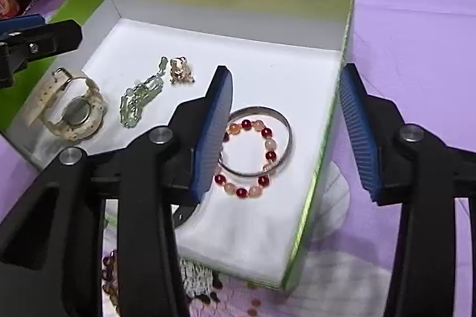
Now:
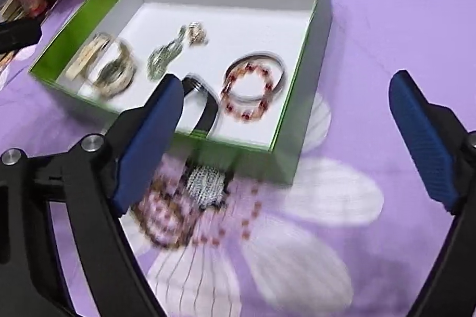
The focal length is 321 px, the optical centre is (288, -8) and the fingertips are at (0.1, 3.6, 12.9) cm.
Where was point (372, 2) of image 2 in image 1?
[397, 36]
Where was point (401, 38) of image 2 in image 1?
[435, 87]
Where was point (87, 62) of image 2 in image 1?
[46, 104]
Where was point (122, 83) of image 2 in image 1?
[90, 127]
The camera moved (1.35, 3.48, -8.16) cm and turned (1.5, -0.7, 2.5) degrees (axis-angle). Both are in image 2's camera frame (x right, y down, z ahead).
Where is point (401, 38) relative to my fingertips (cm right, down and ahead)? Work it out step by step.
Same point in image 1: (435, 87)
Lens distortion: too large to triangulate
Depth ≈ 31.8 cm
Right of the camera ≈ 11.8 cm
Down from the camera ≈ 4.8 cm
Offset = (right, down, depth) - fingertips = (11.8, 4.8, 31.8) - (0.1, 3.6, 12.9) = (11.7, 1.2, 18.9) cm
Between the fingers? no
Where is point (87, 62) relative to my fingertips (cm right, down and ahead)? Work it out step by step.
Same point in image 1: (46, 104)
Lens distortion: too large to triangulate
Depth ≈ 27.2 cm
Right of the camera ≈ -20.2 cm
Down from the camera ≈ 7.1 cm
Offset = (right, down, depth) - fingertips = (-20.2, 7.1, 27.2) - (0.1, 3.6, 12.9) = (-20.3, 3.5, 14.3) cm
Between the fingers? no
